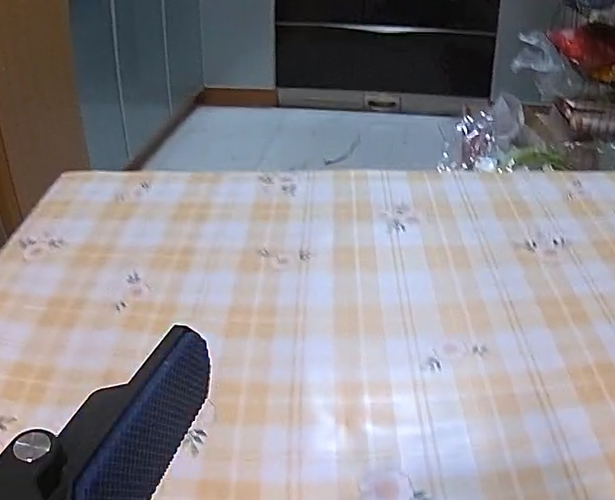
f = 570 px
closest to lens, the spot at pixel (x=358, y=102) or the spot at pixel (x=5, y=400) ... The spot at pixel (x=5, y=400).
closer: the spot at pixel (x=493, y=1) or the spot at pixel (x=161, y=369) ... The spot at pixel (x=161, y=369).
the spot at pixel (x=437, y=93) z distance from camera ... 2.2 m.
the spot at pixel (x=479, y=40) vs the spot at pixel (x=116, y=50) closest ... The spot at pixel (x=116, y=50).
